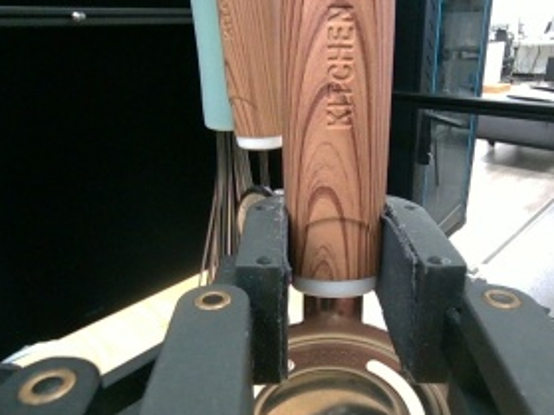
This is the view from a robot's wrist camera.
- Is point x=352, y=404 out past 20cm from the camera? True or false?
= False
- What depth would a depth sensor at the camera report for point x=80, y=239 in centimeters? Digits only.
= 122
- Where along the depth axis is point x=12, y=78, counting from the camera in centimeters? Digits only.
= 101
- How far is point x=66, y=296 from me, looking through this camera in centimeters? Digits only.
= 124
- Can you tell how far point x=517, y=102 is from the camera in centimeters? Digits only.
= 100
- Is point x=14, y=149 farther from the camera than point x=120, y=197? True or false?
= False
